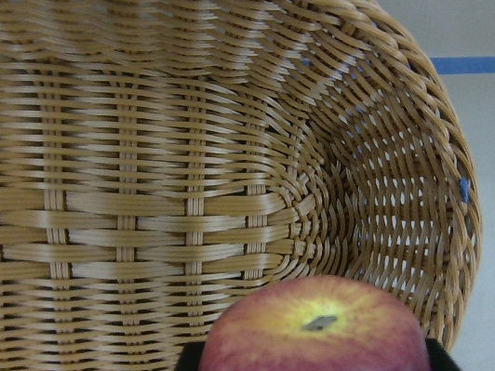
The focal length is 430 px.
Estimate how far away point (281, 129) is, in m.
0.24
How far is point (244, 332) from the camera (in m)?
0.13
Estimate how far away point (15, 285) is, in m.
0.21
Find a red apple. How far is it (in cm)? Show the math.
Location: (314, 350)
Opposite edges: (203, 350), (426, 350)
Apparent size = 426 − 203 = 223 px
True size ≈ 6.9 cm
Depth = focal length × true size ÷ apparent size = 430 × 6.9 ÷ 223 = 13.3 cm
